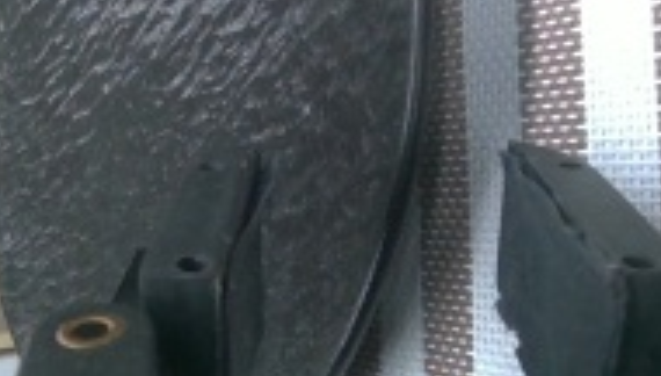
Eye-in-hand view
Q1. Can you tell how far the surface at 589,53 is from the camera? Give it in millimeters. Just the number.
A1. 114

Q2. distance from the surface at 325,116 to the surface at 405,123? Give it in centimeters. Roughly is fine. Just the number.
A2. 3

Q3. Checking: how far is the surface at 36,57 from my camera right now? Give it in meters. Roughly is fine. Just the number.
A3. 0.24

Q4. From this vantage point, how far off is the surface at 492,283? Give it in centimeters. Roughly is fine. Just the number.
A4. 13

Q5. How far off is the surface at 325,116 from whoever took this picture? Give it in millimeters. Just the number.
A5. 142

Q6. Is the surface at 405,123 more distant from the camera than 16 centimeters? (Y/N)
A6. N

